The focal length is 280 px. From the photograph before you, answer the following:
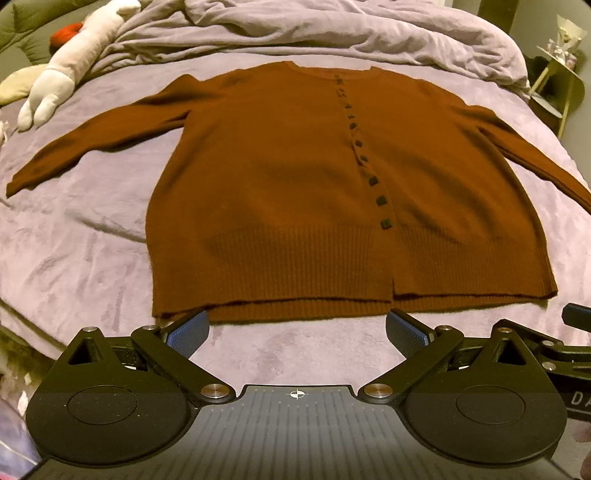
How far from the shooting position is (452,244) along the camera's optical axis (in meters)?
0.244

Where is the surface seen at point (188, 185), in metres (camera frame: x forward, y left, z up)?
(0.285, 0.119, 0.064)

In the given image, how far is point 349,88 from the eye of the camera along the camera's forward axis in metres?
0.429

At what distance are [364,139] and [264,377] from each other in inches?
11.65

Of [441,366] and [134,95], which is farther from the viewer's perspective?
[134,95]

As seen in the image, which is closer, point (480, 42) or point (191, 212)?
point (191, 212)

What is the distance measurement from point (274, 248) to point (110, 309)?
17.7 centimetres

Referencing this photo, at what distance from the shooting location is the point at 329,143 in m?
0.322

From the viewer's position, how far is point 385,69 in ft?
1.596

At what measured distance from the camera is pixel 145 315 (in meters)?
0.225

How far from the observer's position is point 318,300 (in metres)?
0.227

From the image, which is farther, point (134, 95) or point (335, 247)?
point (134, 95)

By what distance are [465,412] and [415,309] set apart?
19.3 cm

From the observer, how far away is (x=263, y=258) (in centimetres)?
23.8

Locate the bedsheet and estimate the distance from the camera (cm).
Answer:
(73,259), 24.4 cm

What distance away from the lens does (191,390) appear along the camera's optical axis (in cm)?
6.0

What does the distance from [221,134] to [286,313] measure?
248 mm

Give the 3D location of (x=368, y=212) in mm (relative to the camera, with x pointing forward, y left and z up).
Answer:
(260, -69, 31)

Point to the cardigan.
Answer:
(295, 178)
